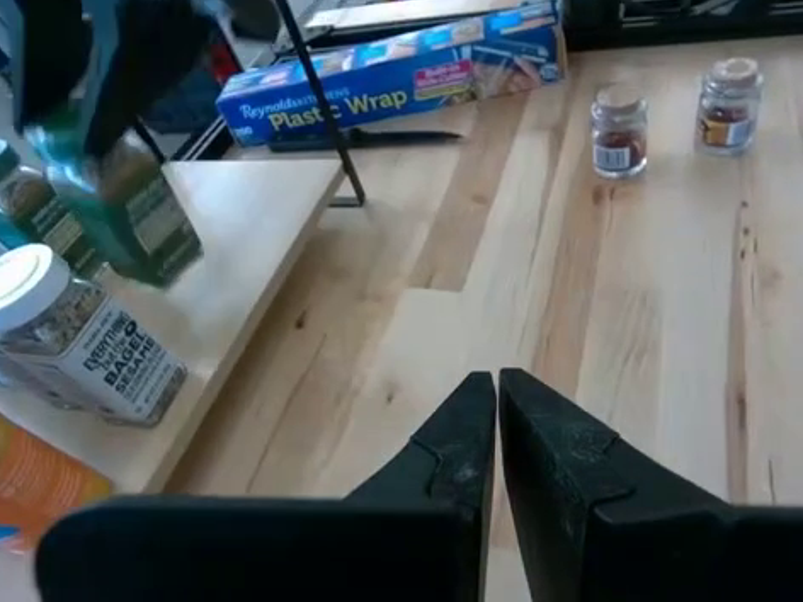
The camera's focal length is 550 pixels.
If you convert top-origin pixel y to y-up coordinates using y' = height - y, which has the smaller y', the green-lidded jar seen at column 116, row 191 or the silver-lidded jar seen at column 732, row 84? Answer: the green-lidded jar
Sliding the green-lidded jar seen at column 116, row 191 straight sideways in the image until it meets the silver-lidded jar seen at column 732, row 84, which direction would it travel: right or left? Answer: right
If one sentence says the silver-lidded jar seen at column 732, row 84 is not left of centre and another says the silver-lidded jar seen at column 732, row 84 is not right of centre, which sentence is correct, the second or the first? Answer: the first
